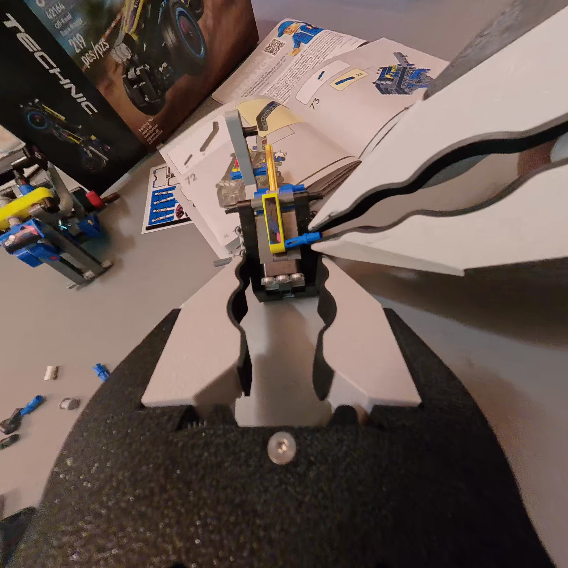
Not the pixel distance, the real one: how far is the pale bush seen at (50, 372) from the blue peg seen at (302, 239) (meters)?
0.211 m
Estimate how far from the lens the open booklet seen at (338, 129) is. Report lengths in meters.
0.199 m
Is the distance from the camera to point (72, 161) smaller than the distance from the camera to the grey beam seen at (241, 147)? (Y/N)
N
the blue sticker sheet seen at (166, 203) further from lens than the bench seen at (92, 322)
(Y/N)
Y
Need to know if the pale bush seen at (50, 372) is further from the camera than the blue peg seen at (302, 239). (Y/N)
Y
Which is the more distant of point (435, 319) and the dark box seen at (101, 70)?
the dark box seen at (101, 70)
